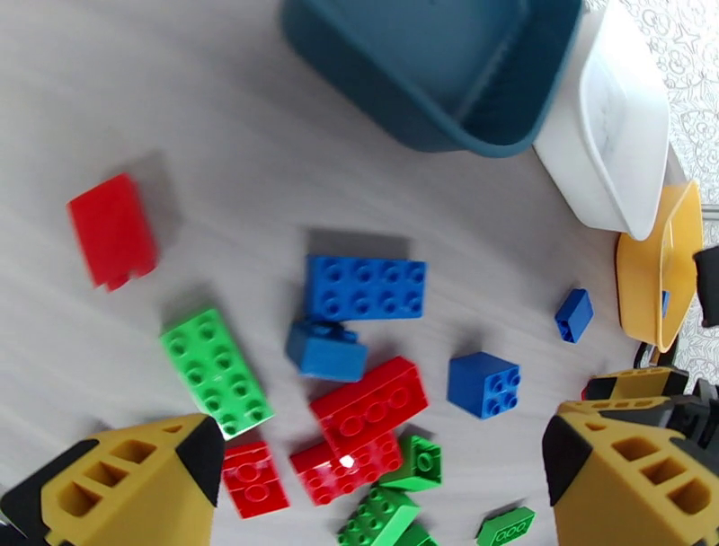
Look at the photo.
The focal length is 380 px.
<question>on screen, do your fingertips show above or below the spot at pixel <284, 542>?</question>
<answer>Above.</answer>
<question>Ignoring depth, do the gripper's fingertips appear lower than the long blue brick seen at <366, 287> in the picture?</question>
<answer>Yes.</answer>
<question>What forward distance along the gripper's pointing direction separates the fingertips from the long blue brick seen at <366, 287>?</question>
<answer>11 centimetres.</answer>
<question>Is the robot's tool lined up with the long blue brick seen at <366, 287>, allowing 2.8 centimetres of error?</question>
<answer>Yes</answer>
